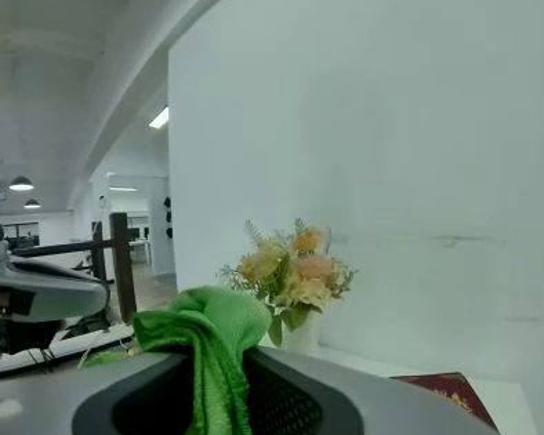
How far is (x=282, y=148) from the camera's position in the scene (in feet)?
1.910

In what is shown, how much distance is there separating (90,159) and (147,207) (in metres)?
2.182

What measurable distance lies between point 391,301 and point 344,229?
0.190 meters

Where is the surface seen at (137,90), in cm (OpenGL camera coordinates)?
(-92.0, 97.6, -122.6)

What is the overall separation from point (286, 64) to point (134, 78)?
118.2 centimetres

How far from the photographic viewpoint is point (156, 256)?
4141mm

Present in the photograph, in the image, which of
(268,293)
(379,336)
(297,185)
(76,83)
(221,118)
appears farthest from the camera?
(76,83)

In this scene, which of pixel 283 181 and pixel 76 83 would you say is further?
pixel 76 83

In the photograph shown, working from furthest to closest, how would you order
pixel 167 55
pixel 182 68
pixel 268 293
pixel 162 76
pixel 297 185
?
1. pixel 162 76
2. pixel 167 55
3. pixel 182 68
4. pixel 297 185
5. pixel 268 293

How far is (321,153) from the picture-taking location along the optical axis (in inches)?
20.60

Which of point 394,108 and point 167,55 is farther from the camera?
point 167,55

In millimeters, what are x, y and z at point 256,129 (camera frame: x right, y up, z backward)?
(-41, 272, -631)

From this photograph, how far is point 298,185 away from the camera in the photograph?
557 millimetres

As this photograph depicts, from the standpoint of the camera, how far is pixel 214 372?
0.257ft

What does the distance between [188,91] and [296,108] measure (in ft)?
1.875

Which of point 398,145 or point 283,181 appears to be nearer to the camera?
point 398,145

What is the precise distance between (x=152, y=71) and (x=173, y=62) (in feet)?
1.065

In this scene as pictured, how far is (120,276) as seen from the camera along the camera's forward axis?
1581 mm

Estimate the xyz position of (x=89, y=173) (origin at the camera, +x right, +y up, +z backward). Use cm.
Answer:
(-288.9, 83.3, -256.9)

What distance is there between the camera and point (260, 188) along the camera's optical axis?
2.045 ft

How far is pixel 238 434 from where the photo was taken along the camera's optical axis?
2.78 inches

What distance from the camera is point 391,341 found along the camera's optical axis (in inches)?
16.10

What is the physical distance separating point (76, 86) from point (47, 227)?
340.4 cm
